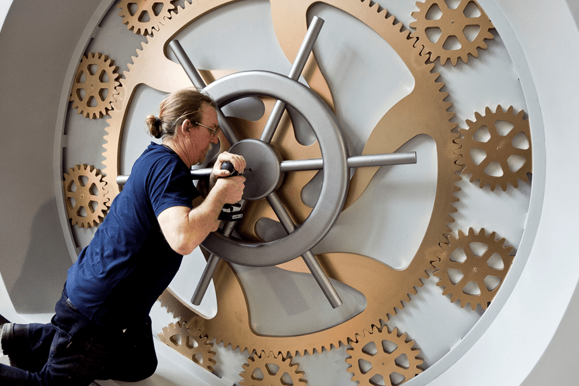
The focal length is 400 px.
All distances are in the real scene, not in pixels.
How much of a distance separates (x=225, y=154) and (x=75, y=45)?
92cm

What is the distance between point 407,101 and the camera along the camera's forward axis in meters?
1.01

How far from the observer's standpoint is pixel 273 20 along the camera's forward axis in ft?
3.68

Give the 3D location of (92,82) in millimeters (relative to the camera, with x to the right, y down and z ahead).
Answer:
(-719, -403, 1449)

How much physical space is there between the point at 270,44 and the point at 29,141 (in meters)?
1.02

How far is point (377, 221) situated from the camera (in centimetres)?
109

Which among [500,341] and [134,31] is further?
[134,31]

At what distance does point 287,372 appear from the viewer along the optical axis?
1200mm

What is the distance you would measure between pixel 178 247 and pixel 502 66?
34.4 inches

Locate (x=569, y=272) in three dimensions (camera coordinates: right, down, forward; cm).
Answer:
(57, 16, 81)

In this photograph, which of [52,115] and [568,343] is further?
[52,115]

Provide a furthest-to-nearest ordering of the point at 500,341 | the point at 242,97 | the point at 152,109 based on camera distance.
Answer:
the point at 152,109 > the point at 242,97 > the point at 500,341

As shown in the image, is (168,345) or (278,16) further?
(168,345)

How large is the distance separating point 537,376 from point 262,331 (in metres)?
0.74

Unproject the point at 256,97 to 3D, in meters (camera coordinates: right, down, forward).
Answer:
(-0.10, -0.28, 1.18)

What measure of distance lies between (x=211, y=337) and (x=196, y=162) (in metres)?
0.60

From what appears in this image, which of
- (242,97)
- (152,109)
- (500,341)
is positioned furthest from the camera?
(152,109)

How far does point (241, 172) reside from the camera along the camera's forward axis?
40.1 inches

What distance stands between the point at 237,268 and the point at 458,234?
0.66 metres

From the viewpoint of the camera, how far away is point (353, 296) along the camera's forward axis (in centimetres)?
114

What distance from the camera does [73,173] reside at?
154cm

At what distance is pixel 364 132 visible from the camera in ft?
3.54

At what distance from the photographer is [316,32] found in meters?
1.02
